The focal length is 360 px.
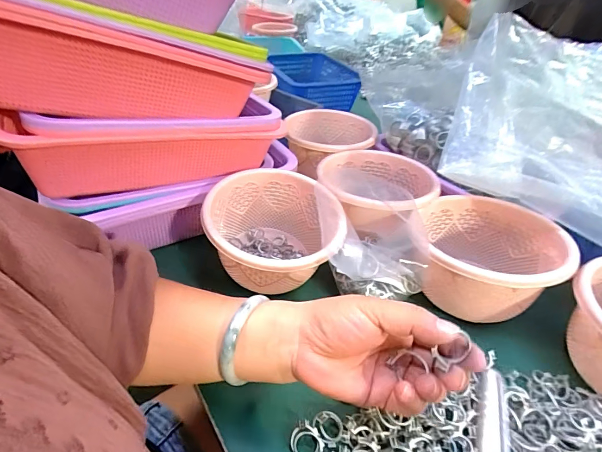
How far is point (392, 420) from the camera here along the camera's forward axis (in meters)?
0.297

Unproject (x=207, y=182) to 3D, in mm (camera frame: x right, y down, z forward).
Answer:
(-111, -51, 419)

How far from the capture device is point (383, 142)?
1.872ft

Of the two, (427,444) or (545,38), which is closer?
(427,444)

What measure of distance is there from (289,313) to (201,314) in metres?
0.067

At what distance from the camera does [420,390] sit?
8.99 inches

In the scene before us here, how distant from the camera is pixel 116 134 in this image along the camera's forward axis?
322mm

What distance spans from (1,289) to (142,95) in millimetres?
234

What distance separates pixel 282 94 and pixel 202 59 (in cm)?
45.1

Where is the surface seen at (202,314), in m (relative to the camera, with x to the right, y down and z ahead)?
(-0.075, 0.067, 0.267)

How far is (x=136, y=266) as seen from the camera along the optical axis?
281mm

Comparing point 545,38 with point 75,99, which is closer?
point 75,99

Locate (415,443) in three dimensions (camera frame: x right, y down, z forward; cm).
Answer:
(8.7, 16.7, 28.6)

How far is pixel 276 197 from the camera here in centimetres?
45.3

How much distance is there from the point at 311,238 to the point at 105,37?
0.970ft

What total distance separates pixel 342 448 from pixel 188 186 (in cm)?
29.7

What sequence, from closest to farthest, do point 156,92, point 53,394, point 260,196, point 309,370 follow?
point 53,394 → point 309,370 → point 156,92 → point 260,196

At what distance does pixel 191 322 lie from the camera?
26.3 centimetres

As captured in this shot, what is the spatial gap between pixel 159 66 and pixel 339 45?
89.6 cm

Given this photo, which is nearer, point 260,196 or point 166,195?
point 166,195

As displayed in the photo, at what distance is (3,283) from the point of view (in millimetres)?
150

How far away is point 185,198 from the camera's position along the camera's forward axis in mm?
393

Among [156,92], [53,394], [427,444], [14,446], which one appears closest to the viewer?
[14,446]
